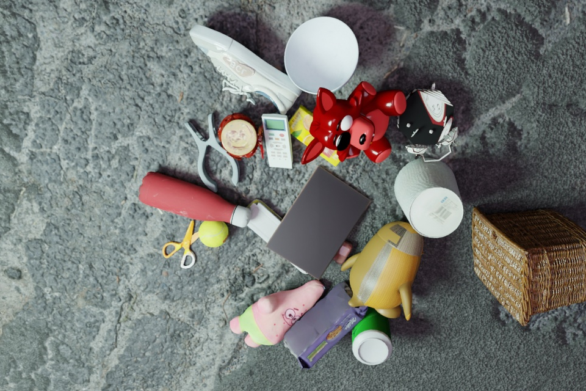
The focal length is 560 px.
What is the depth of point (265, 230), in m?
1.242
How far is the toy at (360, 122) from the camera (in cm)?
107.4
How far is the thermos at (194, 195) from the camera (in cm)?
120.5
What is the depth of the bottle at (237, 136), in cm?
113.3
